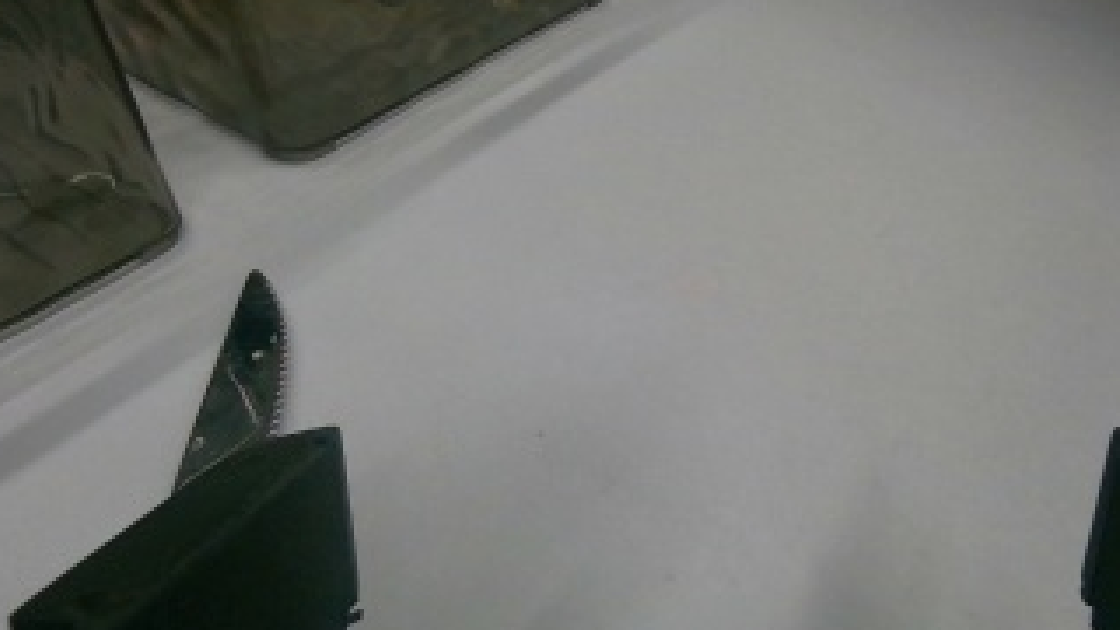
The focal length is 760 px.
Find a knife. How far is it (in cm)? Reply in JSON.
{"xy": [236, 383], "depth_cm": 15.3}
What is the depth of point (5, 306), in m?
0.151
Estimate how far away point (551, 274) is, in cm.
18.6
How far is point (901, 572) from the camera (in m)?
0.147
